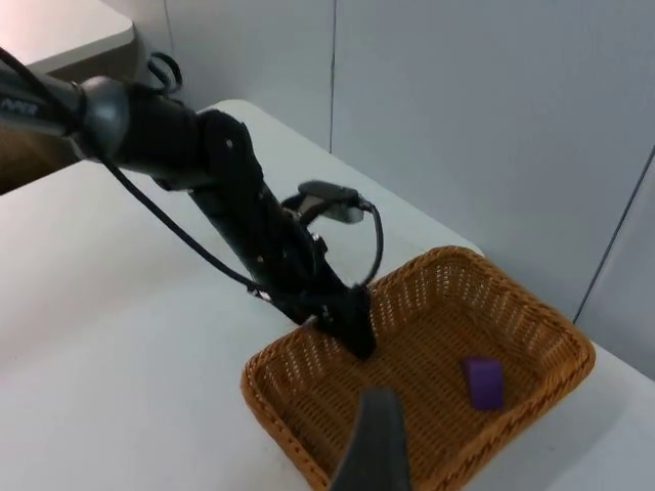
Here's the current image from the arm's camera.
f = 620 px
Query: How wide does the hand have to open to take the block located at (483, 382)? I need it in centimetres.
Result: 3.6cm wide.
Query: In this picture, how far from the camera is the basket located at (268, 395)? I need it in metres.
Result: It's 0.586m away.
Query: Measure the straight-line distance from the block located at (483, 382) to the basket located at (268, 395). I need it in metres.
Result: 0.211m
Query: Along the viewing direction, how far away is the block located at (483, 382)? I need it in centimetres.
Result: It's roughly 61.5cm from the lens.
